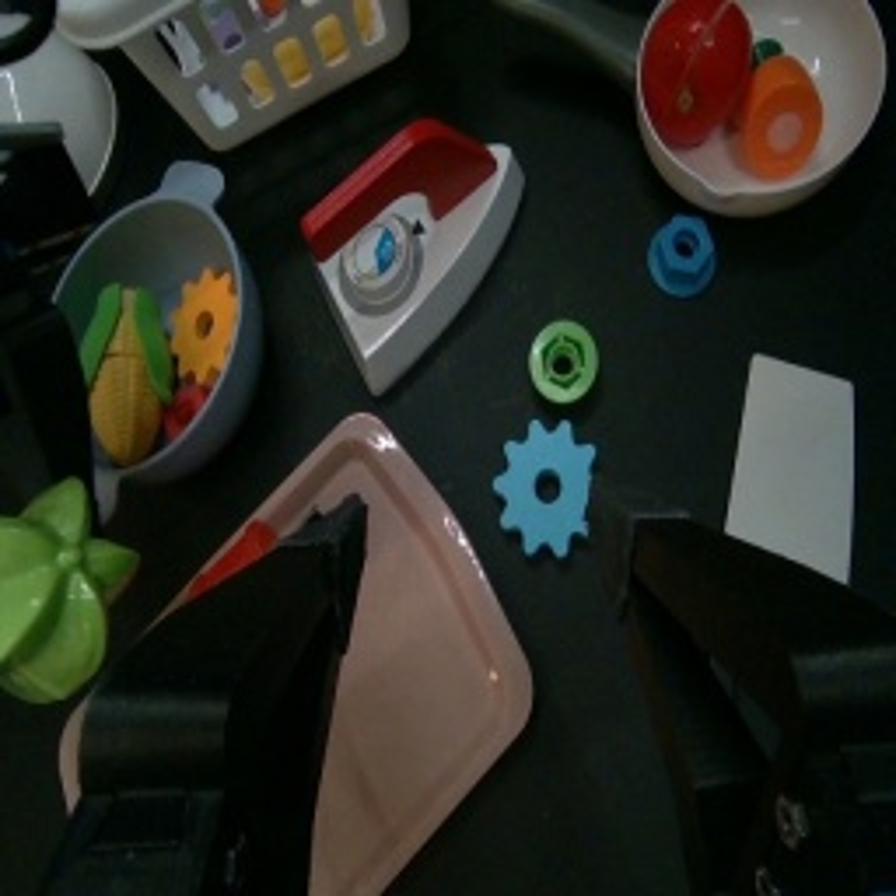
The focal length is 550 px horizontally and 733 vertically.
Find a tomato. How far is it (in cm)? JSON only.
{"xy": [694, 54], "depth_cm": 26.8}
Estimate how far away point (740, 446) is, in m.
0.27
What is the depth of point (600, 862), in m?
0.24
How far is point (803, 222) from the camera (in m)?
0.29
